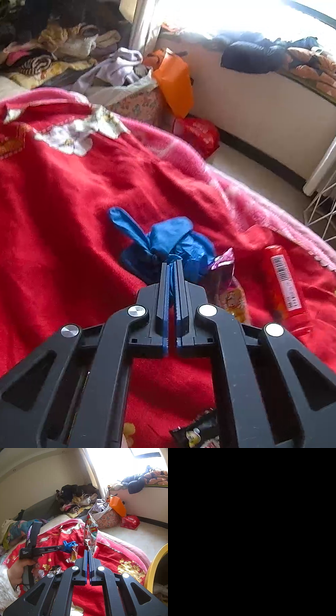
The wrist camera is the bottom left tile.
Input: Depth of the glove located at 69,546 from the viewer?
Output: 30.7 centimeters
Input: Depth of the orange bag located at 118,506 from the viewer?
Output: 126.5 centimeters
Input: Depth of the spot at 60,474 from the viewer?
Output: 200.7 centimeters
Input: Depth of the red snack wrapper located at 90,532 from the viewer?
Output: 14.6 centimeters
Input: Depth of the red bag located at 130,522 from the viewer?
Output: 117.0 centimeters
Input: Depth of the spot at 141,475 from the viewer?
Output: 75.2 centimeters
